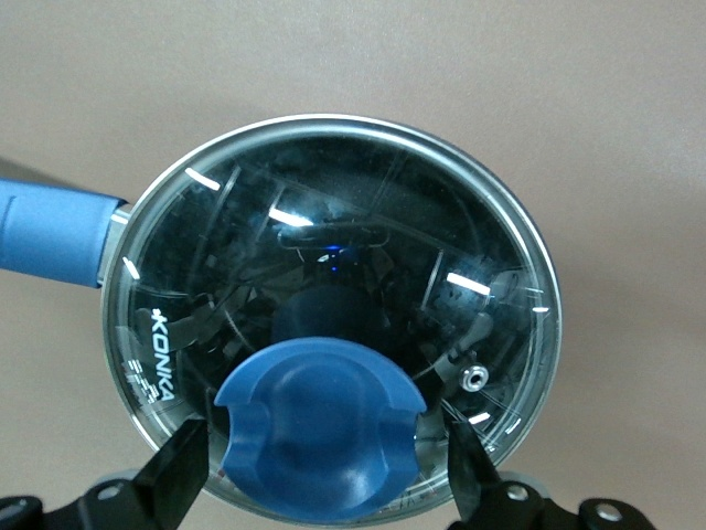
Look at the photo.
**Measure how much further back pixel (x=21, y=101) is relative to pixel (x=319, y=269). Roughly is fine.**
7 centimetres

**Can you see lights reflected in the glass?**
Yes, several bright white reflections show on the glass.

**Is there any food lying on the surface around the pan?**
No, the surface around the pan is bare.

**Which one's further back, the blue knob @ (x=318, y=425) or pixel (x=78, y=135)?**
pixel (x=78, y=135)

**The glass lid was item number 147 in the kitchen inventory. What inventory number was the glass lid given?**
Number 147.

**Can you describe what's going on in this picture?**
A pan with a clear glass lid sits on a plain beige surface, seen from above. The lid has a blue knob, and a blue handle sticks out to the left. Two black gripper fingers reach in from the bottom, on either side of the knob.

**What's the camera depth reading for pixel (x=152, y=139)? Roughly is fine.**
22 centimetres

